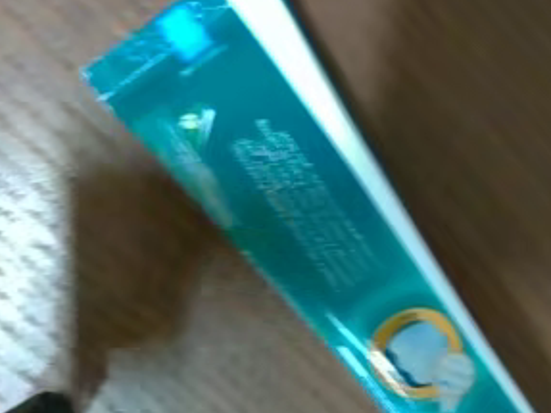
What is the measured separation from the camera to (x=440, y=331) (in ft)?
0.33

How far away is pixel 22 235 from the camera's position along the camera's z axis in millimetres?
110

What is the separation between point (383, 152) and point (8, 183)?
0.07 meters

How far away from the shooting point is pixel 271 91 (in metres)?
0.10

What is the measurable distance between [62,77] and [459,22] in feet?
0.23

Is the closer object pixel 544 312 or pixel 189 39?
pixel 189 39

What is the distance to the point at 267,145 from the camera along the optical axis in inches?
3.88

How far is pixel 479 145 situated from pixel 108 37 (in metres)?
0.07

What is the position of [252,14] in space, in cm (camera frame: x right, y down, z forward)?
(-0.3, -3.0, 9.8)

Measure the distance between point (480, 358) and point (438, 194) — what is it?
30 mm

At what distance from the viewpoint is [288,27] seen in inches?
3.91

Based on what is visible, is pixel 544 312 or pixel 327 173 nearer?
pixel 327 173

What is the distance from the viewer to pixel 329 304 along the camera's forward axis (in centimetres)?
10.1

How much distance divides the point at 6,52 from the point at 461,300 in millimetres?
92

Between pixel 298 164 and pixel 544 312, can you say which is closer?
pixel 298 164

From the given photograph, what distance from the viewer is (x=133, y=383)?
0.12 m

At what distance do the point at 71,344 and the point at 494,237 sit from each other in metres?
0.08

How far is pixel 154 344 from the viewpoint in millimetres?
116

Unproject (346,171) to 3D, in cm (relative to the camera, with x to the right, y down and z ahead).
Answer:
(1.1, -0.5, 9.9)

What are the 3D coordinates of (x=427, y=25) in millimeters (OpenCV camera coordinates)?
(27, -32, 108)

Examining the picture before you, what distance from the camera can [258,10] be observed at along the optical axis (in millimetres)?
98
